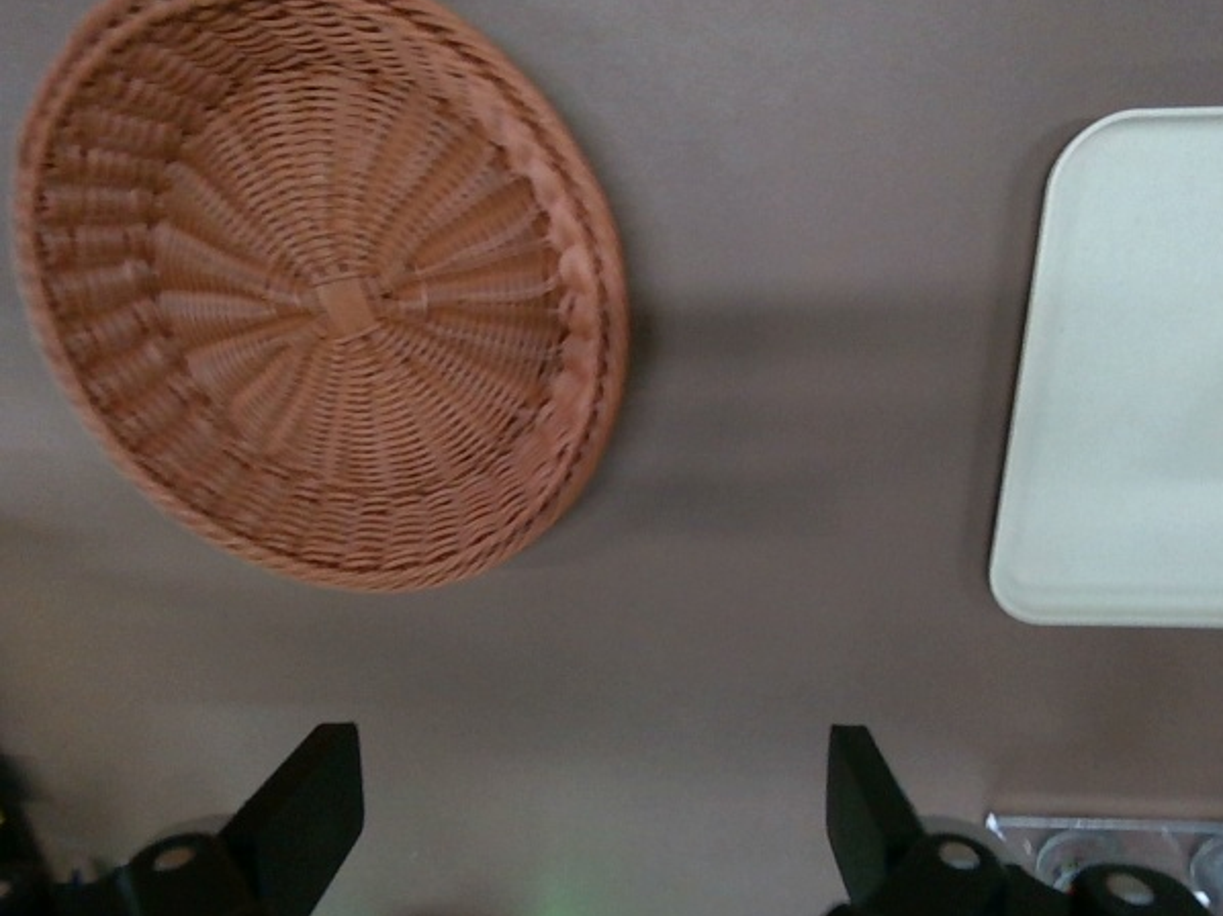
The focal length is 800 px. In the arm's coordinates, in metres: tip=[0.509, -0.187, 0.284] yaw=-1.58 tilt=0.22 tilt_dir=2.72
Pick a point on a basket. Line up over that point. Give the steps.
Basket: at (330, 285)
Going straight down, the gripper lands at: (679, 391)
Offset right in the image ≈ -0.178 m
Offset up in the image ≈ 0.058 m
Image right, in the arm's axes = (cos(yaw), sin(yaw)) = (cos(-1.58), sin(-1.58)) = (-0.009, -1.000)
Image up, in the arm's axes = (-sin(yaw), cos(yaw)) = (1.000, -0.009)
Move = offset right · image right + offset up · image up = -0.178 · (-0.009, -1.000) + 0.058 · (1.000, -0.009) = (0.060, 0.177) m
Goal = tip + move = (0.509, -0.187) + (0.060, 0.177) = (0.569, -0.010) m
Length of the move = √(0.060² + 0.177²) = 0.187 m
Lined up before the move (within 0.02 m)? 0.187 ≥ 0.02, so no
